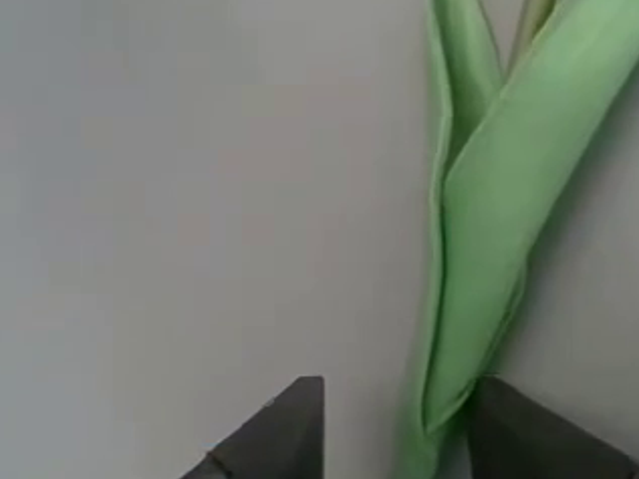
### Which one is more in the foreground, the point at column 323, row 196 or the point at column 7, row 166?
The point at column 323, row 196

### From where this photo was taken, how far away is the point at column 174, row 232, in centimeters?
About 15.5 cm

### What depth does the camera see the point at column 222, row 39 at, in centimeters?
About 14.9 cm

### What's the distance to the point at column 521, row 220 from the camera position, in centimeters?
About 9.1 cm

### Along the viewing direction, how far away is the point at column 426, row 405, in centimeters?
About 10.0 cm

### does the camera sit more than 20 cm from the point at column 444, row 425
Write 1 for yes and 0 for no.
0

### What is the true 3D distance from the point at column 222, row 39 to the point at column 444, row 425, in centimeters?
About 9.7 cm

